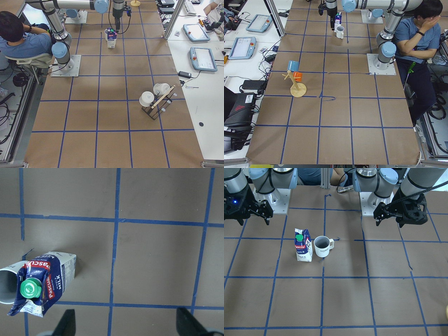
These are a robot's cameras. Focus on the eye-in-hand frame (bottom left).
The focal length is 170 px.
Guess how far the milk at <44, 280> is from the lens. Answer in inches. 10.8 inches
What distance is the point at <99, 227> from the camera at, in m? 0.439 metres
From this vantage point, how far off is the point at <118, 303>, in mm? 477 millimetres
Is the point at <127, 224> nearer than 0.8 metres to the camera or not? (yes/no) yes
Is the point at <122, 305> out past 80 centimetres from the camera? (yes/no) no
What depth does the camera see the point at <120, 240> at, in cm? 44.5 centimetres
